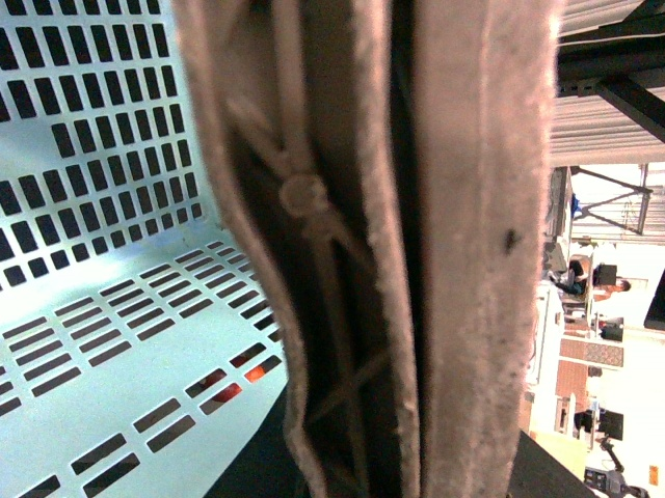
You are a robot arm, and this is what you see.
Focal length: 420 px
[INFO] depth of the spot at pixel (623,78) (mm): 633
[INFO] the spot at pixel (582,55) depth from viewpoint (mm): 661
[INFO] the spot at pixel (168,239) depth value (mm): 304
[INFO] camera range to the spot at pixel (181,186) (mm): 303
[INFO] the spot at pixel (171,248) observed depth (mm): 310
